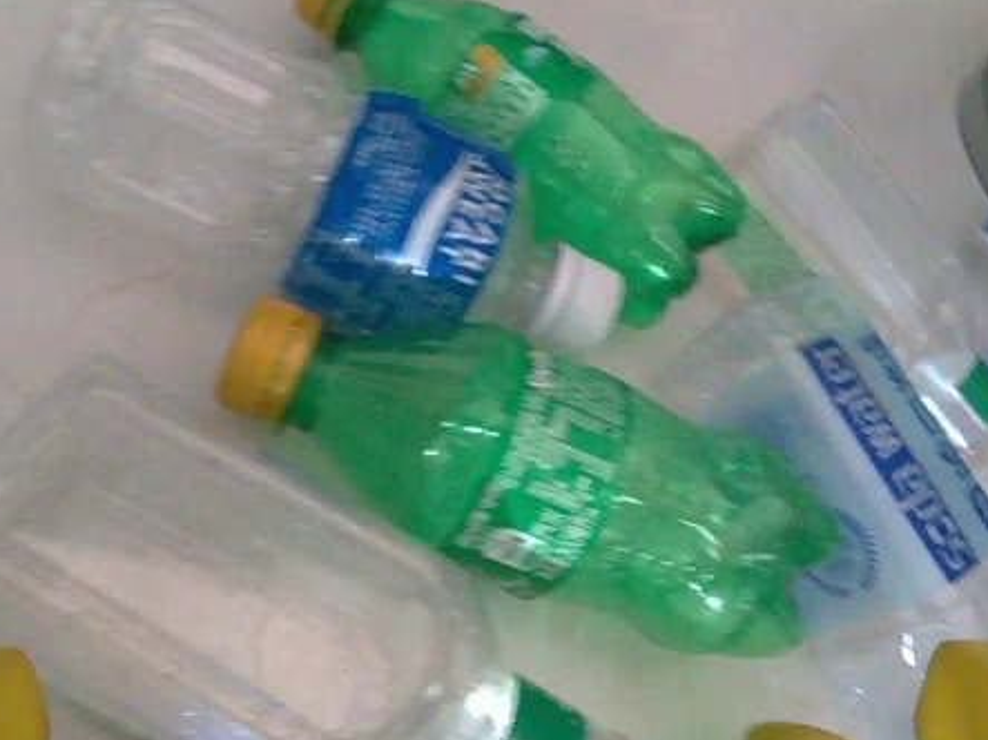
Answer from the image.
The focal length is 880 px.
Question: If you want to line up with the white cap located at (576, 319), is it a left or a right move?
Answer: right

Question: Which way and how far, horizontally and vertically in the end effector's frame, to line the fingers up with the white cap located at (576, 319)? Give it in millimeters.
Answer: right by 29, down by 24

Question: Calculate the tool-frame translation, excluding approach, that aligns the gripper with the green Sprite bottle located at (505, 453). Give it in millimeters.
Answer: right by 7, down by 31

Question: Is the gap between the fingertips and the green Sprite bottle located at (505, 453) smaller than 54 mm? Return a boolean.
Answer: false

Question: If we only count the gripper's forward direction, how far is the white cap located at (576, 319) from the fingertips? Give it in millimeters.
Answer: 159

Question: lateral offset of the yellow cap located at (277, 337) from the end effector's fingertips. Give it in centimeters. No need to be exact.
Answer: left by 5

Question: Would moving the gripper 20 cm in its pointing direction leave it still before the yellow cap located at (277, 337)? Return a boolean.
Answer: false

